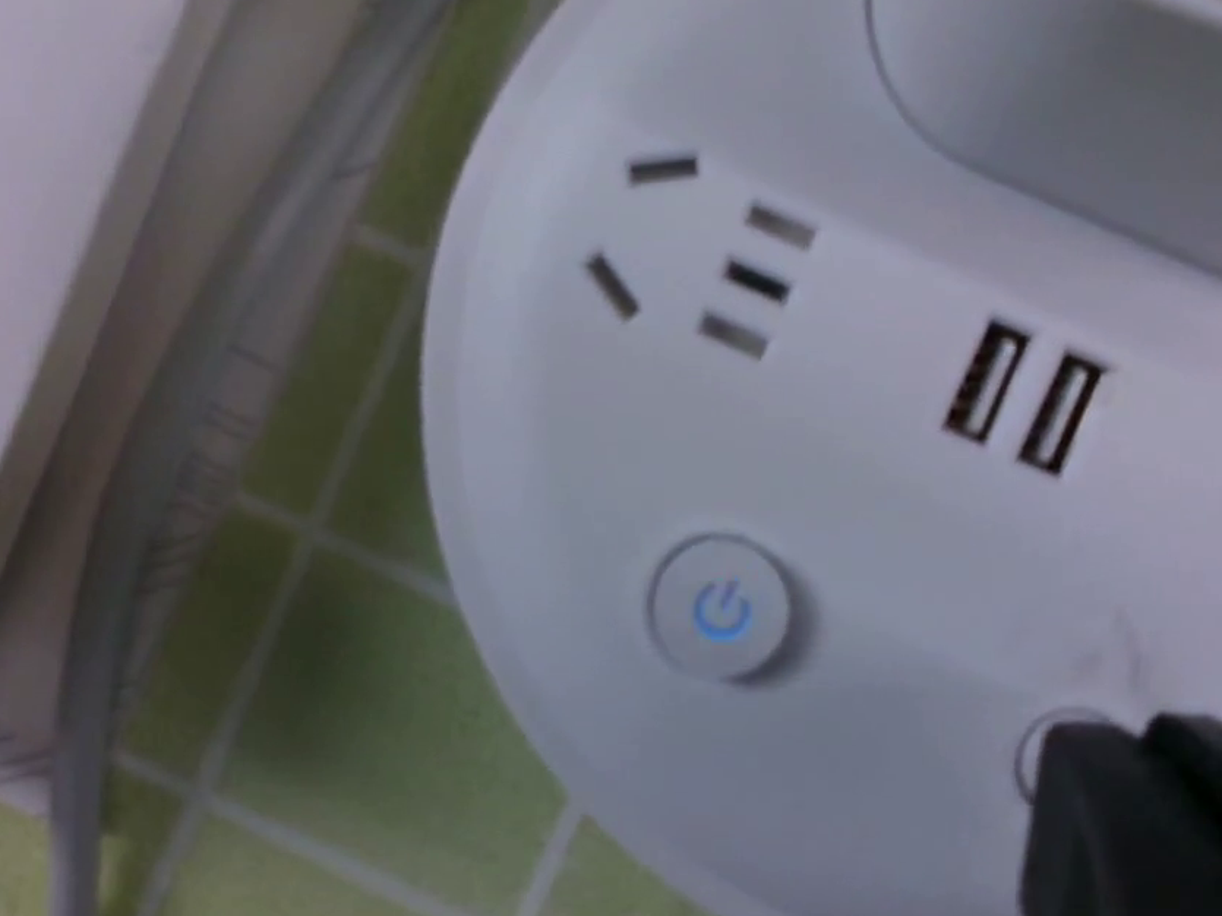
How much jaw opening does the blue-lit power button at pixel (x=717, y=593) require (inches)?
0.6
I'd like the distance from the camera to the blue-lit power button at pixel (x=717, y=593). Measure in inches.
5.6
